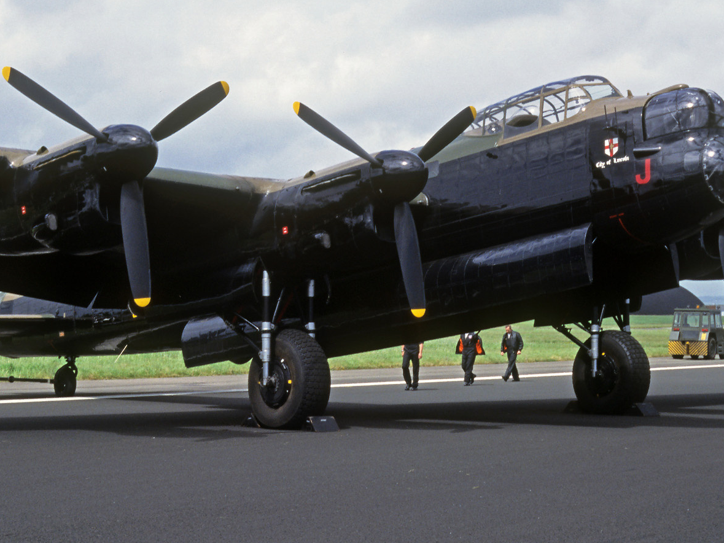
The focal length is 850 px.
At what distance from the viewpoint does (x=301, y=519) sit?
617 cm

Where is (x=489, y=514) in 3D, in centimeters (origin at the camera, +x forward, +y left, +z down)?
(635, -95, 181)

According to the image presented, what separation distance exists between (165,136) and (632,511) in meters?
8.02

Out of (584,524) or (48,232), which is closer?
(584,524)

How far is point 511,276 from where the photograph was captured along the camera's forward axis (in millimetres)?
12214

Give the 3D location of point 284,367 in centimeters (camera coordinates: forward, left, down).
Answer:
(1269, 117, 143)

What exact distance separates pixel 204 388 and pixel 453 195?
1525 centimetres

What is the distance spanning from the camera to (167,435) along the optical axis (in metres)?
11.9

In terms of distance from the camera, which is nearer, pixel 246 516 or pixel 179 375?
pixel 246 516

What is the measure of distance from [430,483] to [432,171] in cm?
683

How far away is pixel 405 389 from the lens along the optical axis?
78.9ft

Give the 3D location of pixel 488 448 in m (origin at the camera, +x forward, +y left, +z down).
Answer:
(10.21, -1.51, 2.12)

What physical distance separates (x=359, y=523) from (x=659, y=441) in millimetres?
6090

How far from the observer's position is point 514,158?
1278cm

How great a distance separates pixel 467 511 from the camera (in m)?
6.45

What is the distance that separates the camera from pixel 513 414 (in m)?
15.1

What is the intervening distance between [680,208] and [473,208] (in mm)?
2984

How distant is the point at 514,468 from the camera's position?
28.2ft

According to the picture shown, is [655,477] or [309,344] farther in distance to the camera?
[309,344]

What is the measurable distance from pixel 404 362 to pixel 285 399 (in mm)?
11026

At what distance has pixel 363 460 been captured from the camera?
30.5ft

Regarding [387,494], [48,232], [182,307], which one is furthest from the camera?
[182,307]

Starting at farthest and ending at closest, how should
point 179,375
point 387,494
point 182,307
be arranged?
point 179,375 → point 182,307 → point 387,494
